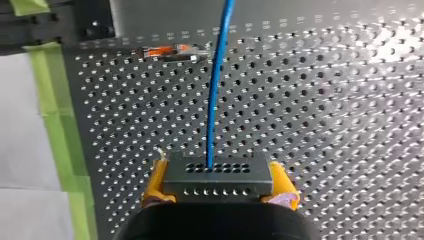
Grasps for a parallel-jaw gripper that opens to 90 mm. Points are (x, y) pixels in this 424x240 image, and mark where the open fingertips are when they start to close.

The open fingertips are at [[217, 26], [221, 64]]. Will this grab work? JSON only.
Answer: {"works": false, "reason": "misses"}

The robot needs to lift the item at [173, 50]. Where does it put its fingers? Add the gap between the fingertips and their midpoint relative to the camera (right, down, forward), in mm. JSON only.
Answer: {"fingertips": [[174, 33], [180, 70]], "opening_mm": 30, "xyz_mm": [-30, -64, 252]}

